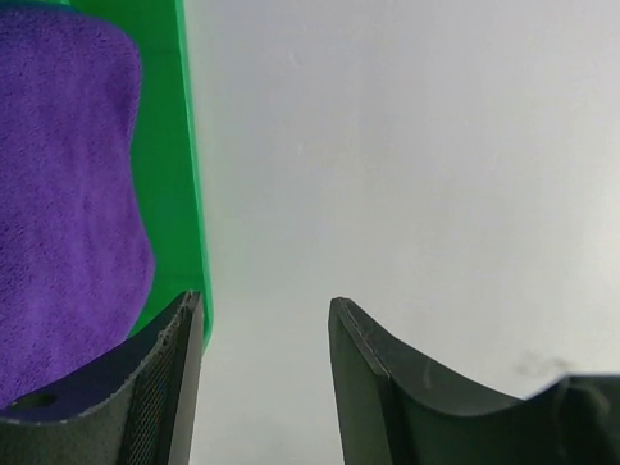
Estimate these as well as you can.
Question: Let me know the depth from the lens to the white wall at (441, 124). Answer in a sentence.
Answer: The white wall at (441, 124) lies at roughly 294 mm from the camera.

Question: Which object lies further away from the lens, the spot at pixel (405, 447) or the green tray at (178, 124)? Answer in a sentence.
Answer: As for the spot at pixel (405, 447) and the green tray at (178, 124), the farther away is the green tray at (178, 124).

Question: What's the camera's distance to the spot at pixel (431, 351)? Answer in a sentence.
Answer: Seen from the camera, the spot at pixel (431, 351) lies at a depth of 389 mm.

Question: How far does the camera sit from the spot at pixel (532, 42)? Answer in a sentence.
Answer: The image puts the spot at pixel (532, 42) at a depth of 265 mm.

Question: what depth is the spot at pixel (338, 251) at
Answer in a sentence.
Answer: The spot at pixel (338, 251) lies at roughly 350 mm from the camera.

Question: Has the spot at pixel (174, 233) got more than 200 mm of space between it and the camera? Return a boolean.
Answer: True

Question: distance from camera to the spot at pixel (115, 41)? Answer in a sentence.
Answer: Seen from the camera, the spot at pixel (115, 41) lies at a depth of 201 mm.

